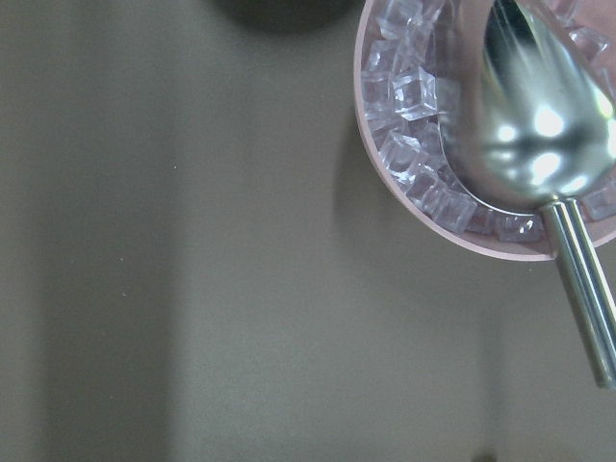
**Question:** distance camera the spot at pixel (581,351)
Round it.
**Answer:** Approx. 35 centimetres

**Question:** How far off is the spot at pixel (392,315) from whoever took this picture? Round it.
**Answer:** Approx. 34 centimetres

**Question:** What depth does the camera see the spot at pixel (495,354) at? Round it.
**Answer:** Approx. 35 centimetres

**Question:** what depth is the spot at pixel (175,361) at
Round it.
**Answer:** Approx. 32 centimetres

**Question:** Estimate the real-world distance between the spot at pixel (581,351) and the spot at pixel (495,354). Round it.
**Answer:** Approx. 7 centimetres

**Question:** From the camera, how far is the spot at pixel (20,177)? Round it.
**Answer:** Approx. 31 centimetres

